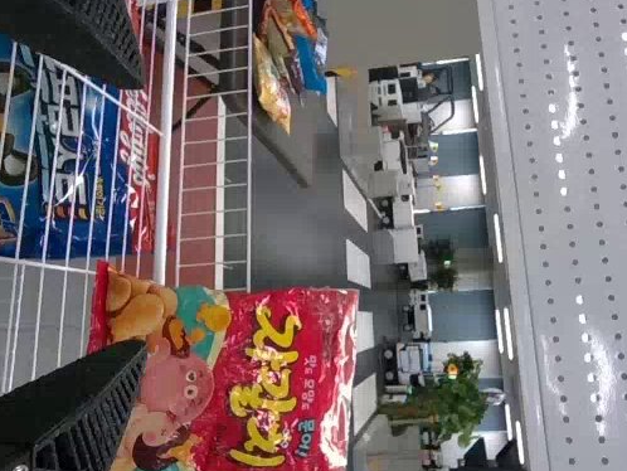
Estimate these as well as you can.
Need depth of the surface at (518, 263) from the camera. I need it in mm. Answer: 423 millimetres.
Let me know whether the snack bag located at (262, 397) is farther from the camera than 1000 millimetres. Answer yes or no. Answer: No.
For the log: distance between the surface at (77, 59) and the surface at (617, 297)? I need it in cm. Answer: 42.5 centimetres.
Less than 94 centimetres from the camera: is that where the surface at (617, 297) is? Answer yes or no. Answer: Yes.
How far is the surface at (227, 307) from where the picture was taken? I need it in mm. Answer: 416 millimetres.
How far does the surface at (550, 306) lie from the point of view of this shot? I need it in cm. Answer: 41.4 centimetres.
